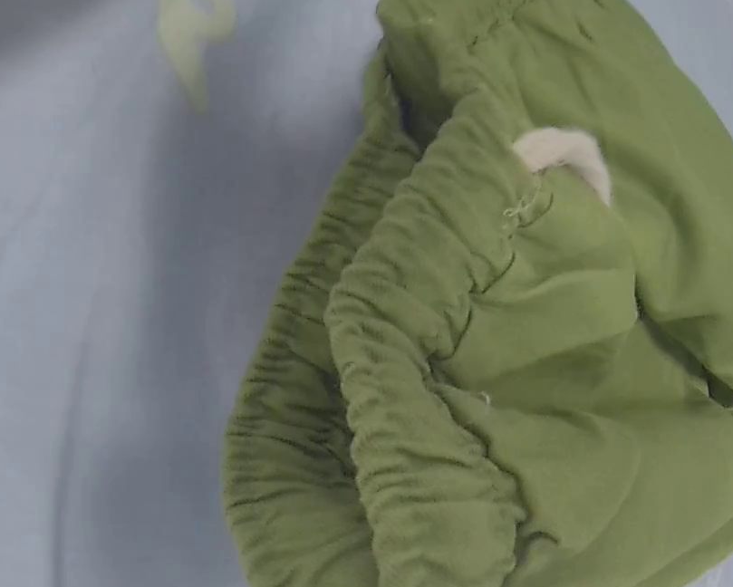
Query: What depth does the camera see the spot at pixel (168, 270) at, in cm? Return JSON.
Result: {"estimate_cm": 11.2}
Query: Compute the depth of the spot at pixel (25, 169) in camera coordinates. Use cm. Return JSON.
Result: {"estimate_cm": 9.6}
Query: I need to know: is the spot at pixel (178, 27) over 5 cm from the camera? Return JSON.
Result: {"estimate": true}
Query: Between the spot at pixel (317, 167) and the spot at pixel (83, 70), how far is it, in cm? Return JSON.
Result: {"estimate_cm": 6.7}
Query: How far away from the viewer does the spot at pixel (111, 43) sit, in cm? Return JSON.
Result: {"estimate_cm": 10.9}
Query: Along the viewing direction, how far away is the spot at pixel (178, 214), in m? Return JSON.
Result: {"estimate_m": 0.115}
